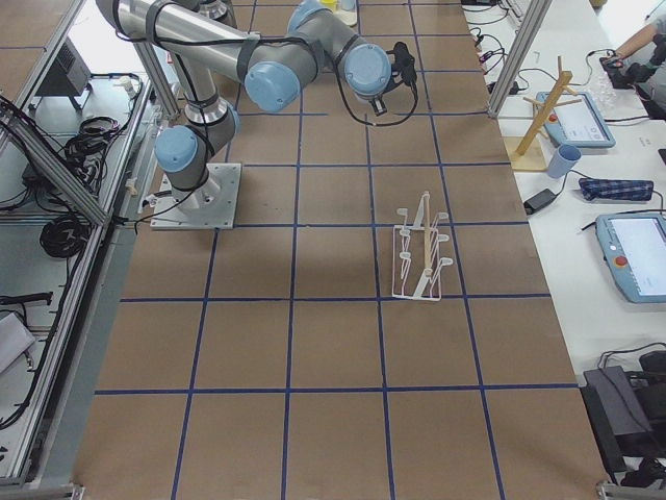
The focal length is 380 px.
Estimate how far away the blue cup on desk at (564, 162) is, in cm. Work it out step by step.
Edges: (554, 177), (573, 146)
Actual span ≈ 11.9 cm
Span in pixels = √((573 − 554)² + (177 − 146)²) = 36 px
Depth = focal length × actual span / span in pixels = 380 × 11.9 / 36 = 125.6 cm
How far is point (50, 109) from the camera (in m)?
2.37
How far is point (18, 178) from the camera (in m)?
2.08
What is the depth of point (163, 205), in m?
1.20
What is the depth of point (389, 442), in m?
0.89
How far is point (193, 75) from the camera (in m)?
0.94
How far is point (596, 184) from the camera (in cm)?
130.2
